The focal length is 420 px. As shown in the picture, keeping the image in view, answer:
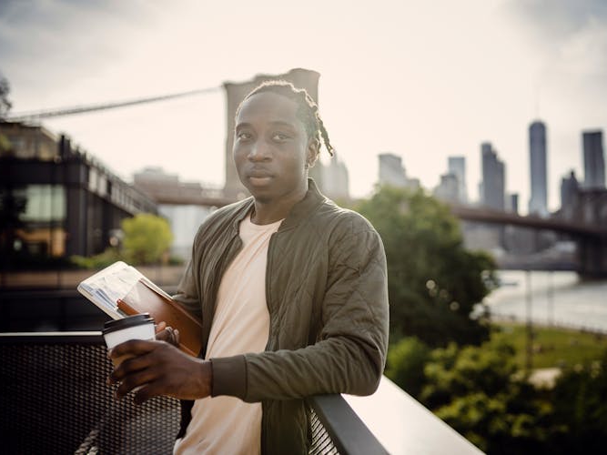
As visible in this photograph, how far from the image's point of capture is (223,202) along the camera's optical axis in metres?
39.2

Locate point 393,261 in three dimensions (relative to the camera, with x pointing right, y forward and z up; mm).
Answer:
(3901, 17915, -1472)

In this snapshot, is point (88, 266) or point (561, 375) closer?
point (561, 375)

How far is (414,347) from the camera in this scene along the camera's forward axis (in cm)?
1206

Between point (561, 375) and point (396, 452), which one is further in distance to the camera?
point (561, 375)

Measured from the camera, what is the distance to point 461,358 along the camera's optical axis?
947 cm

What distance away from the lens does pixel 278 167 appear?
1.45 m

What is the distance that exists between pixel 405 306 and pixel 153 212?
29521 millimetres

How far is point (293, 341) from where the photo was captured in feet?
4.23

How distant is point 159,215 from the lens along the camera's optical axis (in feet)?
146

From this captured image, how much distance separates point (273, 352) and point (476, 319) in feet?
64.5

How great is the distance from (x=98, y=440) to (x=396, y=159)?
34.4 feet

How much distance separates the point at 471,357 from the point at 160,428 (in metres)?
9.08

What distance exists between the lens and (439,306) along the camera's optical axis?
17427mm

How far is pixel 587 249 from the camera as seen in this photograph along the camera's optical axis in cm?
6349

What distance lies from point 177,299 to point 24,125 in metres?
33.8

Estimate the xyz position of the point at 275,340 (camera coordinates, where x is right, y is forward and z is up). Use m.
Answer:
(-0.09, 1.31, -0.36)

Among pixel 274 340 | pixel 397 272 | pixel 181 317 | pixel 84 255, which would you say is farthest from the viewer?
pixel 84 255

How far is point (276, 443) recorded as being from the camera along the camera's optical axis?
4.24ft

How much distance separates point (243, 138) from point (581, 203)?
86814 mm

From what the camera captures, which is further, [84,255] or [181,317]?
[84,255]

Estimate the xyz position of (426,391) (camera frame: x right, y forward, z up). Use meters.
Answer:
(2.82, 9.47, -3.76)

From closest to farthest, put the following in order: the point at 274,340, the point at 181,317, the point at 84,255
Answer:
the point at 274,340
the point at 181,317
the point at 84,255
